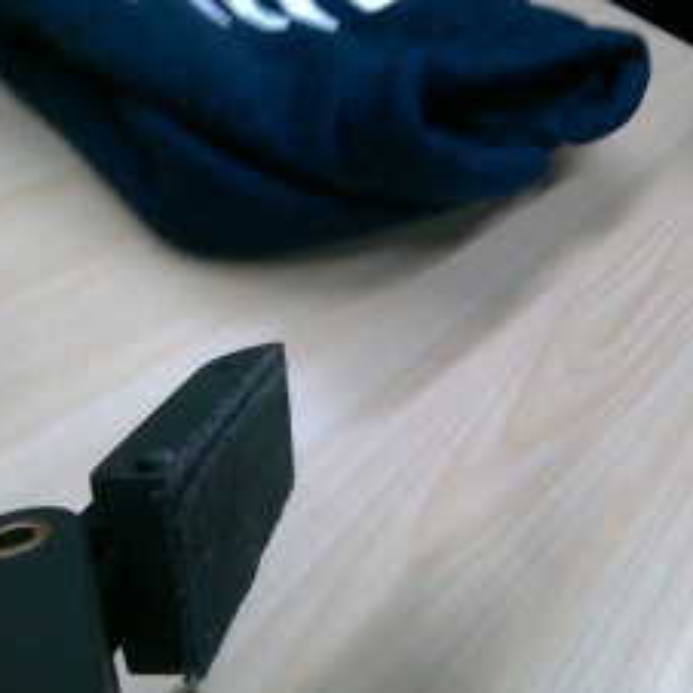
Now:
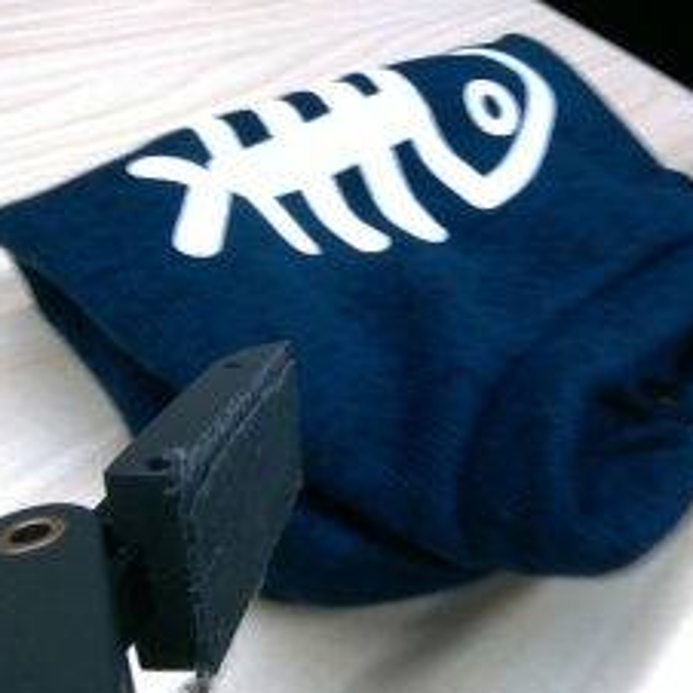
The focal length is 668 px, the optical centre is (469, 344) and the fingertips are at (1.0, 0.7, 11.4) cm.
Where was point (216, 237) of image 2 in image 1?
out of view
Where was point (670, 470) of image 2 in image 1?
[511, 163]
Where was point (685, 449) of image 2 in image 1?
[524, 152]
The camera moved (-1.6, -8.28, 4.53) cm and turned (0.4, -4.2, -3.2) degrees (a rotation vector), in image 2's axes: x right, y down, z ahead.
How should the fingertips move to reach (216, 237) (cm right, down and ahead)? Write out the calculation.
In image 1: out of view, so can't triangulate
Depth by eye ~ 15.7 cm
Right of the camera = (x - centre x) * depth / focal length = (216 - 469) * 15.7 / 668 = -5.9 cm
Down from the camera = (y - centre y) * depth / focal length = (237 - 344) * 15.7 / 668 = -2.5 cm
From the fingertips = (right, down, depth) - fingertips = (-5.9, -2.5, 15.7) - (1.0, 0.7, 11.4) = (-6.9, -3.2, 4.3) cm
Would closing now pinch that exact spot? no
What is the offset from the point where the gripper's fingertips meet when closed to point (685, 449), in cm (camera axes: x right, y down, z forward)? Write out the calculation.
In image 1: (524, 152)
Lens distortion: small
Without the rotation = (524, 152) rotated by (-0.4, 4.2, 3.2) degrees = (584, 160)
Disparity in y = 160 - 449 = -289 px
Pixels from centre = 160 - 344 = -184 px
Depth = (focal length * move down - pixels from centre * move ahead) / disparity = (668 * (-8.28) - (-184) * 4.53) / (-289) = (-5531.04 - (-833.52)) / (-289) = -4697.52 / (-289) = 16.3 cm
Right of the camera = (x - centre x) * depth / focal length = (685 - 469) * 16.3 / 668 = 5.3 cm
Down from the camera = (y - centre y) * depth / focal length = (449 - 344) * 16.3 / 668 = 2.6 cm
From the fingertips = (right, down, depth) - fingertips = (5.3, 2.6, 16.3) - (1.0, 0.7, 11.4) = (4.3, 1.9, 4.9) cm
Would closing now pinch that exact spot? no
